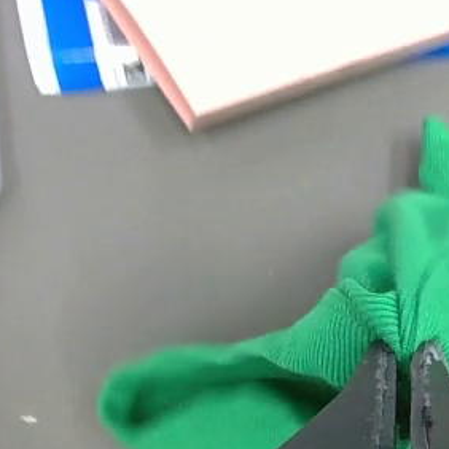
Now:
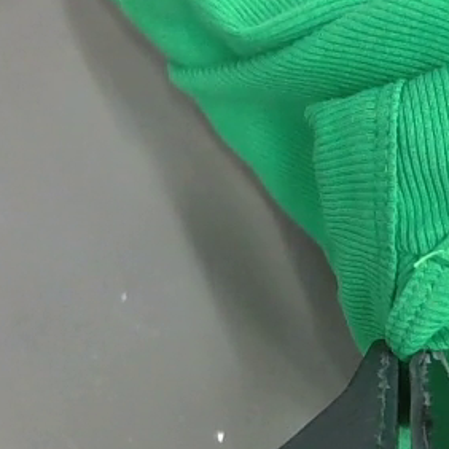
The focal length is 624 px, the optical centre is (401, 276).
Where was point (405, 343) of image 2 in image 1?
moved
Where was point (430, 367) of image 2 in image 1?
on the gripper
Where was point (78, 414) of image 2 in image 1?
[240, 319]
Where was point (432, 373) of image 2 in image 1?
on the gripper
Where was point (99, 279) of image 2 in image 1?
[261, 261]
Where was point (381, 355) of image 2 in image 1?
on the gripper
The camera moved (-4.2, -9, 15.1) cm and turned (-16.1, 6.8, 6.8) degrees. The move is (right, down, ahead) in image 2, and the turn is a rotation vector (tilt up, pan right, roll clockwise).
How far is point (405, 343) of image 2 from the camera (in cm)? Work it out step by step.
In image 1: it moved, so can't triangulate
Depth ≈ 13.0 cm
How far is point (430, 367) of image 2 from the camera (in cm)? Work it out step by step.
In image 1: it moves with the camera, so can't triangulate
Depth ≈ 12.3 cm
